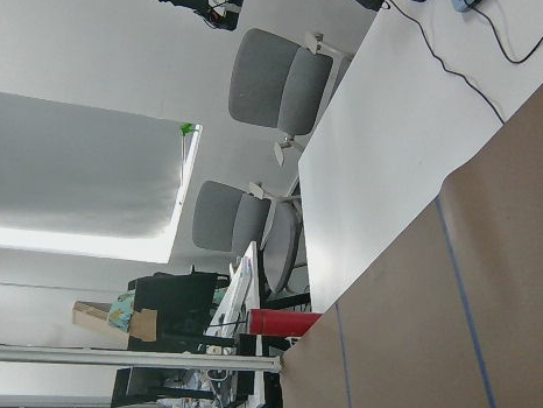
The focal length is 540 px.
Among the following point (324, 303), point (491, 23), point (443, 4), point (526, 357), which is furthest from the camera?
point (324, 303)

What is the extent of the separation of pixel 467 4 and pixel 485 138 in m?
0.242

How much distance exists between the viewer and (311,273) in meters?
1.585

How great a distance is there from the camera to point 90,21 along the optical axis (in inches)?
108.54

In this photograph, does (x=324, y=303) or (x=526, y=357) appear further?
(x=324, y=303)

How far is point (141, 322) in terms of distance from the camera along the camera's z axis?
216.6cm

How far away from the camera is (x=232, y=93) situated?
253.0 centimetres

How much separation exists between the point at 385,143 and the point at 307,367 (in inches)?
21.63

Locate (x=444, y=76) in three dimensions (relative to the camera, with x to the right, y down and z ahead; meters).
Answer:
(0.331, -0.244, 1.027)

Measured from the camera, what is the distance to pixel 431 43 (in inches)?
42.68

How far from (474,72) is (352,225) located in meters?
0.520

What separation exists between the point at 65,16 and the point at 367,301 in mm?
2383

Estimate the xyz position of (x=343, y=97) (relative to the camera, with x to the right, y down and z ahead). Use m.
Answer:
(0.200, -0.298, 1.508)

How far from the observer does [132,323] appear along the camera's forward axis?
2.160 meters

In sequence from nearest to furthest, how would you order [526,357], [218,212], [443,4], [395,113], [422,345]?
[526,357], [422,345], [443,4], [395,113], [218,212]

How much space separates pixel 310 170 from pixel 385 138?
49.3 cm

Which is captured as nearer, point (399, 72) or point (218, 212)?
point (399, 72)

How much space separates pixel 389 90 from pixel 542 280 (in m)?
0.740

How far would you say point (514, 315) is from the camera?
0.623 meters

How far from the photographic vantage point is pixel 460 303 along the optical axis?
2.382 ft

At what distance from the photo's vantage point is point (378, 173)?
1244 mm

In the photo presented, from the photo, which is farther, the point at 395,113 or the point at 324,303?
the point at 324,303

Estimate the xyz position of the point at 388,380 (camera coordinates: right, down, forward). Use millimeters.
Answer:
(195, 294, 883)
